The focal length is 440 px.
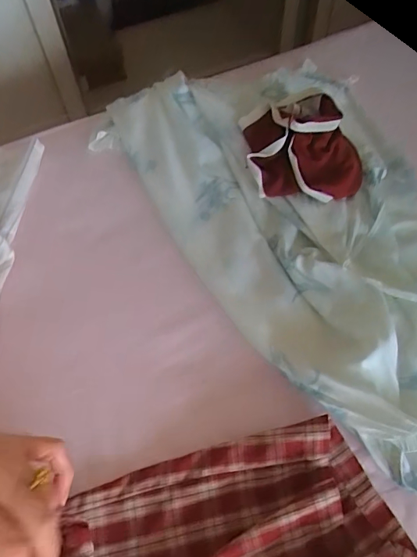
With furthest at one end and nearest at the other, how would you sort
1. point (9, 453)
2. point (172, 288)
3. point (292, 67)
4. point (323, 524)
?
point (292, 67) → point (172, 288) → point (323, 524) → point (9, 453)

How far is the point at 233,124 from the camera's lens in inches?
25.86

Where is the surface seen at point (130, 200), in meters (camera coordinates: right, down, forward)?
(-0.110, -0.109, 0.622)

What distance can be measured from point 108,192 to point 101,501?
40.8 centimetres

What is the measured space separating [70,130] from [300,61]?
39.9cm

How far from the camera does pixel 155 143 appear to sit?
637 mm

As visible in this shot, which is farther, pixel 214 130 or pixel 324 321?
pixel 214 130

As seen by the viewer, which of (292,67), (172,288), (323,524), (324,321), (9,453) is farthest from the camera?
(292,67)

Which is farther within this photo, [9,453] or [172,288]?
[172,288]

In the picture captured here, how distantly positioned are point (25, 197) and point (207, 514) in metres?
0.475

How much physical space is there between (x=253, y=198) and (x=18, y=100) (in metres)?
0.785

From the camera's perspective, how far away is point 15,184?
62.0cm

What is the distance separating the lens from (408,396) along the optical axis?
1.494ft

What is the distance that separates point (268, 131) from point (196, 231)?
167 mm

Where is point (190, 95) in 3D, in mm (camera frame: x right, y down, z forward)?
(-26, -275, 668)

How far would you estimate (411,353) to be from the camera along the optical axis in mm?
462

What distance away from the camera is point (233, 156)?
2.010ft

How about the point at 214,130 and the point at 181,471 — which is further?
the point at 214,130

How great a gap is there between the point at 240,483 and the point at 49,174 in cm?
53.6

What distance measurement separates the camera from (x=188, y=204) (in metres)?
0.602

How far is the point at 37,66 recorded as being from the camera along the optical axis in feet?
3.296

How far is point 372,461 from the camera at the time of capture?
1.465 feet

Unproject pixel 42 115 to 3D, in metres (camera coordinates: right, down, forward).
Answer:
(-0.438, -0.429, 1.169)
